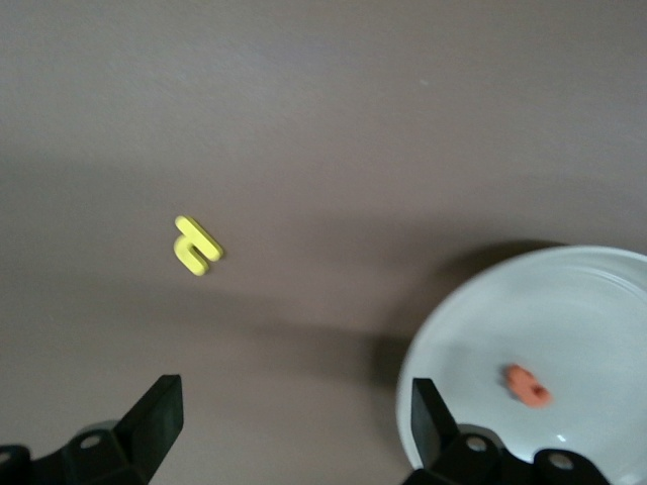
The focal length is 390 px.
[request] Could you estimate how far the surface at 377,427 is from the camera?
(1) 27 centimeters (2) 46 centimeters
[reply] 1
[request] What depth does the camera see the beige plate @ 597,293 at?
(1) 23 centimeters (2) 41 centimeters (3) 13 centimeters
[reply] 1
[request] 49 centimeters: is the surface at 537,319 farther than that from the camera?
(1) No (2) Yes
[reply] 1
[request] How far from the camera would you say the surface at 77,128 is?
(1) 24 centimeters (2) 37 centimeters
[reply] 1
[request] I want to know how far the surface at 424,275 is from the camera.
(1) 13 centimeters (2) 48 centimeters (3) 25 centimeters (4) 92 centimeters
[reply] 3
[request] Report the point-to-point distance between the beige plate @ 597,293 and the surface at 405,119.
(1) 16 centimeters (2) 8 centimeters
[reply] 1
